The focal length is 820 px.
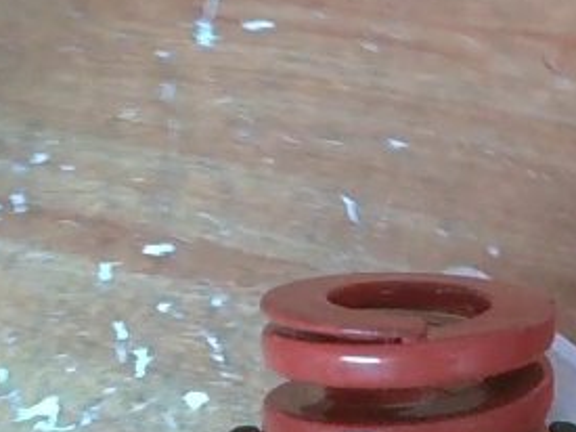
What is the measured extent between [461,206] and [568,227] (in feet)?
0.109

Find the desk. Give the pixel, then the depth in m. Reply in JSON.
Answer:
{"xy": [432, 40], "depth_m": 0.269}

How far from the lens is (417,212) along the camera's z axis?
25.1cm

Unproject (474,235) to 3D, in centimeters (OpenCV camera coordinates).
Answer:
(5.7, 0.6, 24.4)

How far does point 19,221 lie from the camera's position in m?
0.283

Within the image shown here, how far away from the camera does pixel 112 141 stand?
0.933ft

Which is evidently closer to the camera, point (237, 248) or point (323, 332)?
point (323, 332)

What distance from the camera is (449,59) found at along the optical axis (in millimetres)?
265

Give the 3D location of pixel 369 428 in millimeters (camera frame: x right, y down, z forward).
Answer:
(7, 17, 66)

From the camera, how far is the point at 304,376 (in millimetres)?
71

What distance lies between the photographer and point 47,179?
11.24 inches

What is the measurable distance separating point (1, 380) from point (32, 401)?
0.013 m

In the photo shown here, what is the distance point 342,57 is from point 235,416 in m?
0.121

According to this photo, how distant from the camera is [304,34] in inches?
11.07

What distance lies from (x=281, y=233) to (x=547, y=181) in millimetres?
85

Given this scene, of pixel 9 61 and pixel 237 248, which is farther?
pixel 9 61

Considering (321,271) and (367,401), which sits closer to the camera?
(367,401)

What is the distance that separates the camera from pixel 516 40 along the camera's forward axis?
0.262 metres
